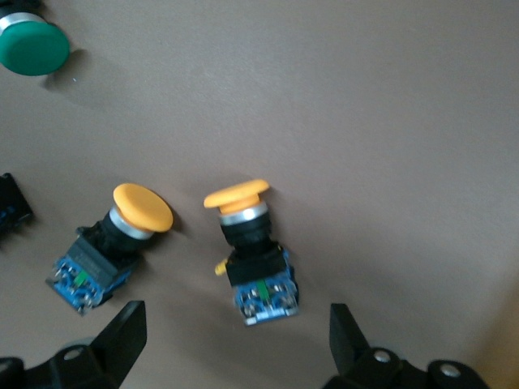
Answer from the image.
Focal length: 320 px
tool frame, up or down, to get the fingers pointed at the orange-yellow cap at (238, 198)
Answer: Up.
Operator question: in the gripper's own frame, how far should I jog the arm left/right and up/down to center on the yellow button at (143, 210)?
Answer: Left 55 mm / up 50 mm.
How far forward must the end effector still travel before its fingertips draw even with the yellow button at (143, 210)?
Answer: About 18 mm.
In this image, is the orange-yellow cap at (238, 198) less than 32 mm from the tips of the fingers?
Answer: No.
